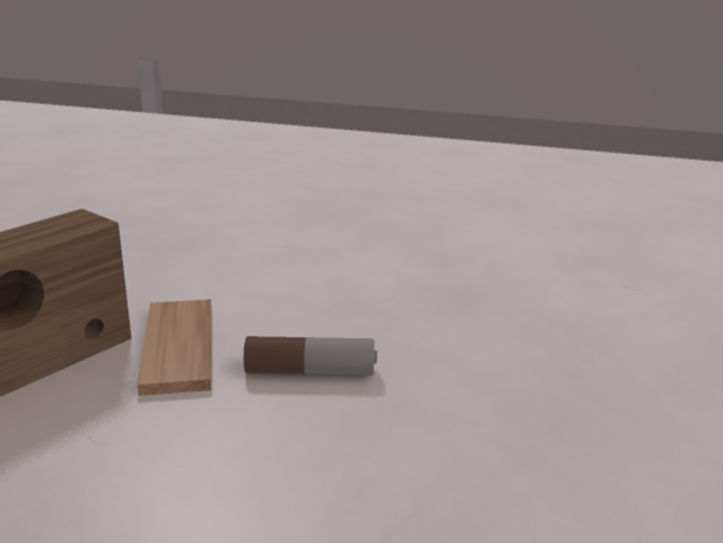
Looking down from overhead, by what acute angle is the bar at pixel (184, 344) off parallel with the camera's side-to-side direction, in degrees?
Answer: 80 degrees
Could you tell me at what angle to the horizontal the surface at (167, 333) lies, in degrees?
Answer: 0 degrees
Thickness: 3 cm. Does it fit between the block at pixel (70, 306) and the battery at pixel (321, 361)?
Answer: yes
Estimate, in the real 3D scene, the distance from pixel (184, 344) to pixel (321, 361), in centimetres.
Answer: 6 cm
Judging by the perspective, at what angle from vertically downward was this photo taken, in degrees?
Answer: 66 degrees
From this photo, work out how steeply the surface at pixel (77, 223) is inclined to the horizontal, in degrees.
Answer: 0 degrees
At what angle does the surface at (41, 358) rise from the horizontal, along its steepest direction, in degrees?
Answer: 90 degrees
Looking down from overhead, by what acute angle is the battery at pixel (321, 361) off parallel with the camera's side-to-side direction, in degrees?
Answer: 0 degrees
